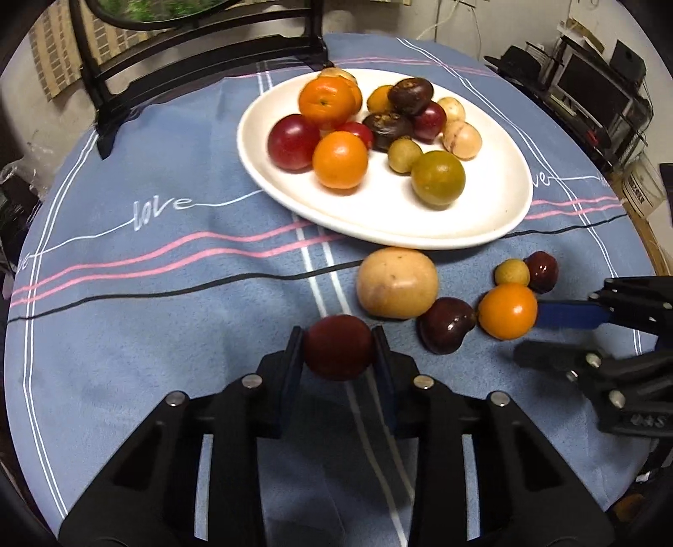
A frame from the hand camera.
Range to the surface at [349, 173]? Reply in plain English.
15.6 centimeters, roughly.
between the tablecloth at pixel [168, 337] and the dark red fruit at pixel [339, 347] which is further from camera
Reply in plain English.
The tablecloth, it's more distant.
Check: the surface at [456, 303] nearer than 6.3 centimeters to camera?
Nope
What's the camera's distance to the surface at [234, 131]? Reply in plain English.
I'd estimate 21.3 centimeters.
